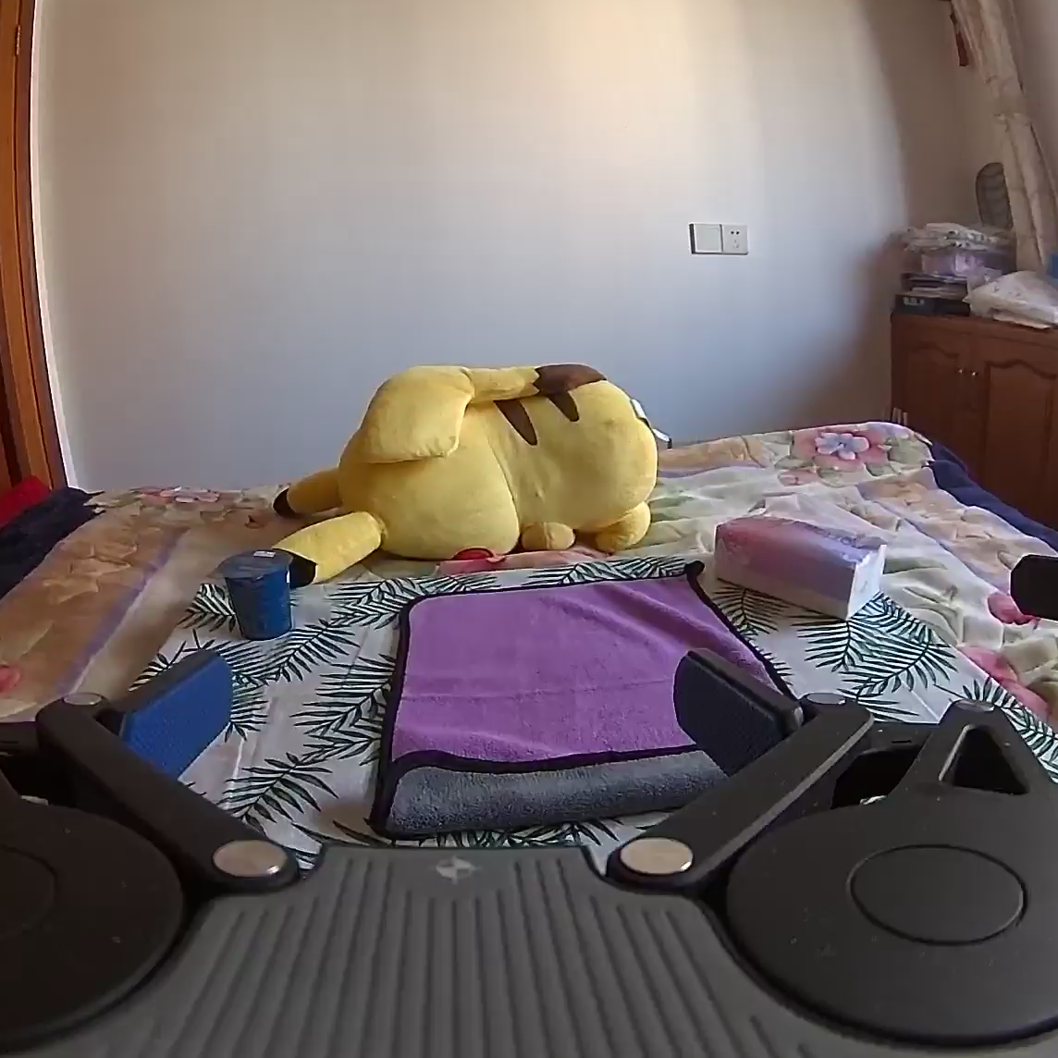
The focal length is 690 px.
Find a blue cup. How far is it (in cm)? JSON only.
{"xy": [260, 596], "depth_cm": 56.9}
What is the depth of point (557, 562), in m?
0.749
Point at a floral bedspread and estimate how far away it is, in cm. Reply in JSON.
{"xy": [961, 522], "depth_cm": 73.9}
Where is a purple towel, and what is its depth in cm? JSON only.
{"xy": [545, 670], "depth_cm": 50.1}
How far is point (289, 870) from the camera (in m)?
0.060
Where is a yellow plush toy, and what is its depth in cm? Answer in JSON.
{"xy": [498, 467], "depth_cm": 78.0}
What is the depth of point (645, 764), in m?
0.373
